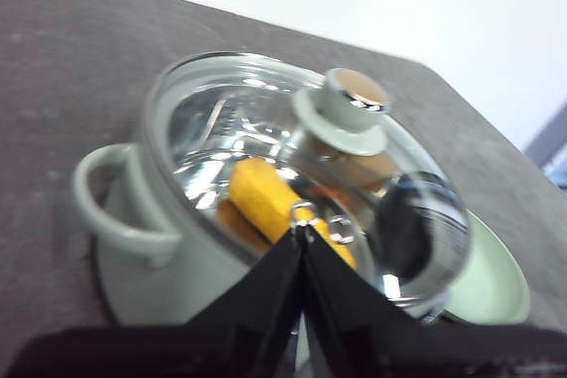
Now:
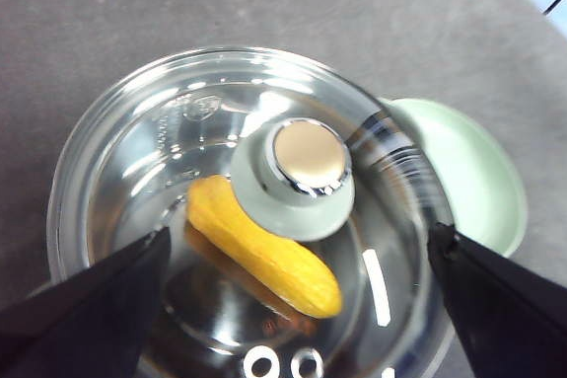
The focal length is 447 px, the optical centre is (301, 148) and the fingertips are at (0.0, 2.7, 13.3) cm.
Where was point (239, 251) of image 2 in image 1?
[269, 214]
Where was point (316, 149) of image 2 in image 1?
[366, 87]
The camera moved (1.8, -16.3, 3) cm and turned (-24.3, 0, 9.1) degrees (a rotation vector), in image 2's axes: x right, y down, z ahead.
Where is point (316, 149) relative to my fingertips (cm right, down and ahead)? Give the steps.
Match in image 1: (366, 87)
Lens distortion: small
Without the rotation = (366, 87) rotated by (24.3, 0, -9.1) degrees = (348, -143)
Disparity in y = -143 − 149 = -292 px
Pixels from centre = -143 − 148 = -291 px
Depth = (focal length × move down − pixels from centre × move ahead) / disparity = (447 × (-16.3) − (-291) × 3) / (-292) = (-7286.1 − (-873)) / (-292) = -6413.1 / (-292) = 22.0 cm
Right of the camera = (x − centre x) × depth / focal length = (316 − 301) × 22.0 / 447 = 0.7 cm
Down from the camera = (y − centre y) × depth / focal length = (149 − 148) × 22.0 / 447 = 0.0 cm
Offset = (right, down, depth) − fingertips = (0.7, 0.0, 22.0) − (0.0, 2.7, 13.3) = (0.7, -2.7, 8.7) cm
Between the fingers? no
